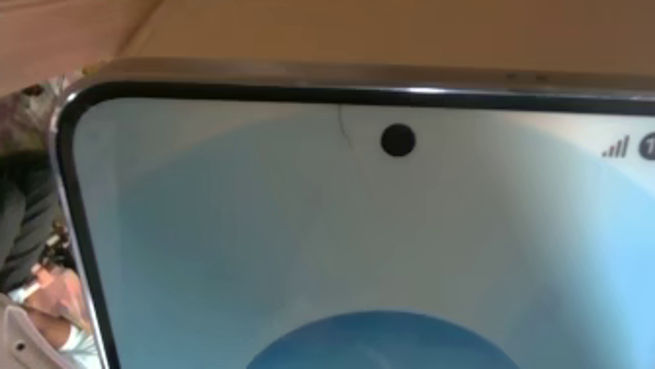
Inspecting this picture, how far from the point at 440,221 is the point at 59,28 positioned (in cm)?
69.7

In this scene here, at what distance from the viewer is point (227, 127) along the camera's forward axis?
7.0 cm

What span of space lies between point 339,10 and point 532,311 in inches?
32.63

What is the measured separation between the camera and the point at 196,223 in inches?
2.95

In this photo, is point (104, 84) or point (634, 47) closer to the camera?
point (104, 84)

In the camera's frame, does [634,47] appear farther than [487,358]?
Yes

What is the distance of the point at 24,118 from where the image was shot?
7.467 ft

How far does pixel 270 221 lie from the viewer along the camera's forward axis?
74 millimetres

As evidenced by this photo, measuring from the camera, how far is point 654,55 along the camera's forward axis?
0.815 m

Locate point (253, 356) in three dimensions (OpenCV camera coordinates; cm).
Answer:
(-1.0, 2.2, 8.2)

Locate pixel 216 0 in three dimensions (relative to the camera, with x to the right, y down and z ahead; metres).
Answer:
(-0.146, -0.243, 0.893)

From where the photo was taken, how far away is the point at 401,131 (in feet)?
0.223

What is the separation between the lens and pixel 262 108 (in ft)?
0.226

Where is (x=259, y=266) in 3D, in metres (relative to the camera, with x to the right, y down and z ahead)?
(-0.008, 0.010, 0.076)

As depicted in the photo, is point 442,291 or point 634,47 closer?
point 442,291

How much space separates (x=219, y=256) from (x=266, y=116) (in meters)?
0.018

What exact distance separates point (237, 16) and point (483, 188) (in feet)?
2.840

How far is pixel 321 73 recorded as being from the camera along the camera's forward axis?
0.226ft

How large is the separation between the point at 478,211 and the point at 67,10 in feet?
2.210

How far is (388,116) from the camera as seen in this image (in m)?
0.068
